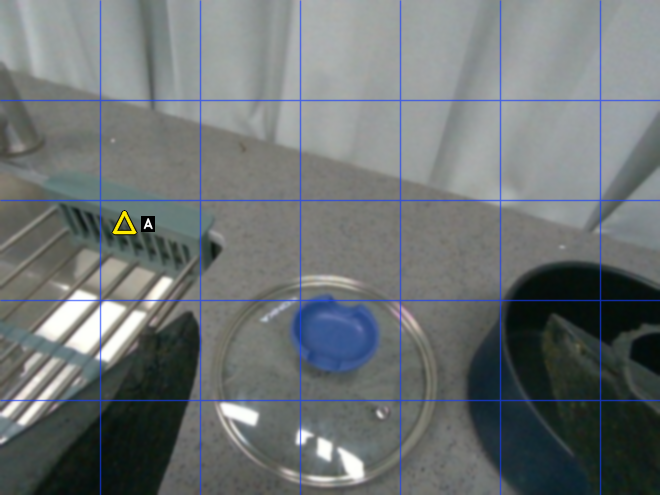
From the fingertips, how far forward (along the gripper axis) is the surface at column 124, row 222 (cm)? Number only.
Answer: 31.0
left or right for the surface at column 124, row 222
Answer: left
